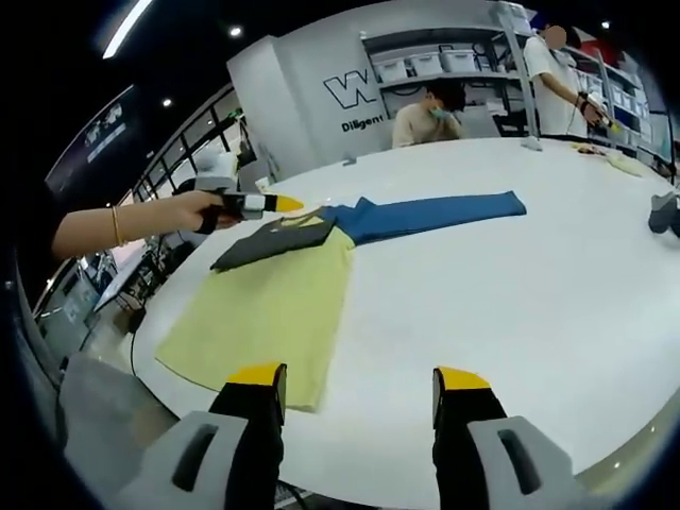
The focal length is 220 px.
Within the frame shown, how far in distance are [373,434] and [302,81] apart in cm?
313.8

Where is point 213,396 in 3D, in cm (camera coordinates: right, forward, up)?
(-16.3, 19.5, -15.4)

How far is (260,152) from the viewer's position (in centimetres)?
230.1

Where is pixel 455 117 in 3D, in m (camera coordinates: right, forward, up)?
(0.707, 1.160, 1.011)

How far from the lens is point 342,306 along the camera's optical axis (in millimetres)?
259

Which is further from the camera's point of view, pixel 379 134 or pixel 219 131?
pixel 219 131

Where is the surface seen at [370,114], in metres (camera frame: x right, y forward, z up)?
(0.229, 2.237, 1.817)

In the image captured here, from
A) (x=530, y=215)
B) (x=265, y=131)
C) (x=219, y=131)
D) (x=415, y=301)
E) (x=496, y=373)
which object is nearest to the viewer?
(x=496, y=373)

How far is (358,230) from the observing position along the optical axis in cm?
38.7

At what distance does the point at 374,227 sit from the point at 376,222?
19 millimetres

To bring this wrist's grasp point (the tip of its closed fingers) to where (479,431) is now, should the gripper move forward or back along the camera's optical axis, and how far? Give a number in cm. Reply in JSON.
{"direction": "back", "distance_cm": 7.7}

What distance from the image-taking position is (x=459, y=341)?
176mm

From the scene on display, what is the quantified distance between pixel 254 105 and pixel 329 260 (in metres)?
2.88

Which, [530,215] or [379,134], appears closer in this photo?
[530,215]

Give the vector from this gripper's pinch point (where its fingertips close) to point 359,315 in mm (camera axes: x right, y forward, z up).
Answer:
(-2, 113, 2)

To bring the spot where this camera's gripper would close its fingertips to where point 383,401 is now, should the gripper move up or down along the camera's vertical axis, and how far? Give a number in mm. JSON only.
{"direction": "down", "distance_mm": 53}

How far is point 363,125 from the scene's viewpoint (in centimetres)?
233.9

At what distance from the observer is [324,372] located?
19.3cm

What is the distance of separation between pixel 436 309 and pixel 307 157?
2.68 metres

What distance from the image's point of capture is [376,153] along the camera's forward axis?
3.364 ft

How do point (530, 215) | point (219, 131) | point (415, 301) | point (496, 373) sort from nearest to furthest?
point (496, 373), point (415, 301), point (530, 215), point (219, 131)

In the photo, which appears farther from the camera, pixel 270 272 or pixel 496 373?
pixel 270 272

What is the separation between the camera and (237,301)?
1.095ft

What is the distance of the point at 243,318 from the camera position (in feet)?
0.96

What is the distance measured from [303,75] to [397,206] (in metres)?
2.81

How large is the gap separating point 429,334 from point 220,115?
434.2cm

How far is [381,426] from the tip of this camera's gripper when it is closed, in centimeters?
6.9
